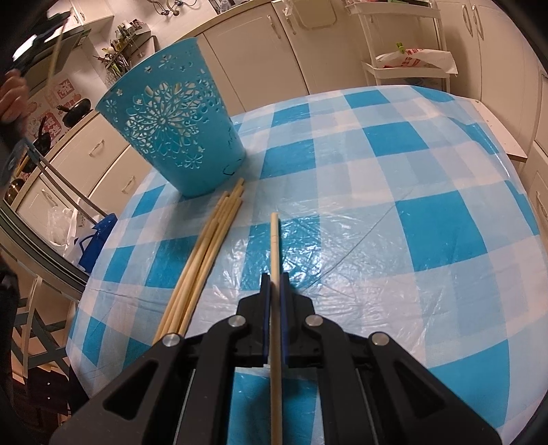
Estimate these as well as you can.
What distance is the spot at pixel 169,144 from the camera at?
17.0 cm

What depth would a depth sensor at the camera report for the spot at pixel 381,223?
12.8 cm

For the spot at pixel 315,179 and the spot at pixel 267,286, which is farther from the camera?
the spot at pixel 315,179

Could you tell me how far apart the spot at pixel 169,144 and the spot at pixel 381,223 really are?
19.2 cm

